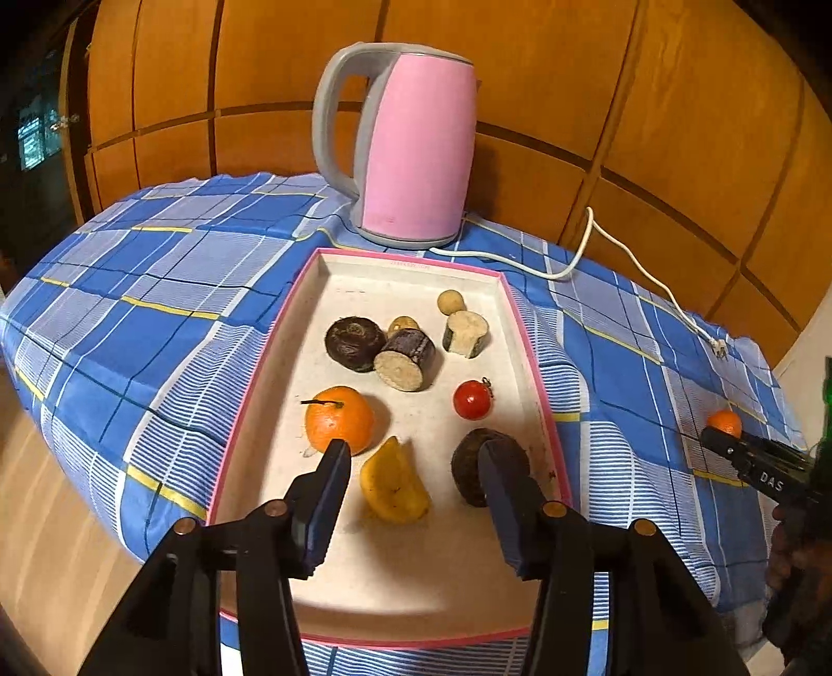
- If the gripper ignored the item closer to the image's top edge, which of the cut dark-skinned chunk at <406, 359> or the pink kettle would it pick?
= the cut dark-skinned chunk
- Working up from the photo's lower edge, would the pink kettle be met later than the cut dark-skinned chunk at <406, 359>?
= yes
- If a photographer sorted just the pink kettle and the yellow wedge into near and far layers, would the yellow wedge go in the background or the foreground?
= the foreground
- If you stood where the camera is, facing the same way, which way, left or right, would you turn your head to look straight at the tray at <260, 375>?
= left
